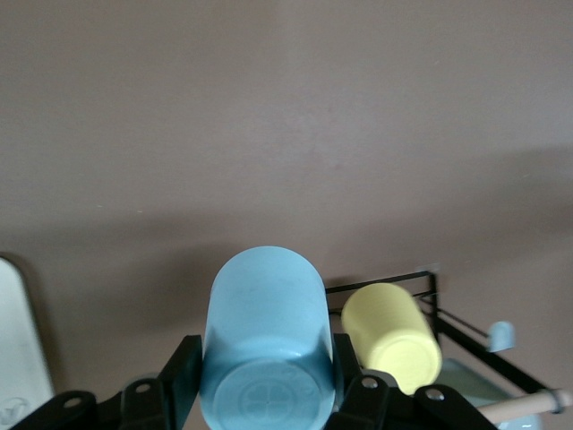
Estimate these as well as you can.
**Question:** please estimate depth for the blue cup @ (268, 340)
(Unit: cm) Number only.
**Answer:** 13.5

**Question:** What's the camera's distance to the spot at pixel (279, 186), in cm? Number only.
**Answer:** 40.0

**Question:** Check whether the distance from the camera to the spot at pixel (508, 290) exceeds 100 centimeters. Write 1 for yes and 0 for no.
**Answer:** 0

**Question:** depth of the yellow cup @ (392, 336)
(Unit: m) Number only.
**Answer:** 0.272

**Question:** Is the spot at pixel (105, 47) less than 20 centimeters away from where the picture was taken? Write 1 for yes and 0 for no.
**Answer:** 0

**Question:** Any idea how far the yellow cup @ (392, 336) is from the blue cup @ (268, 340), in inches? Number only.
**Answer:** 6.7

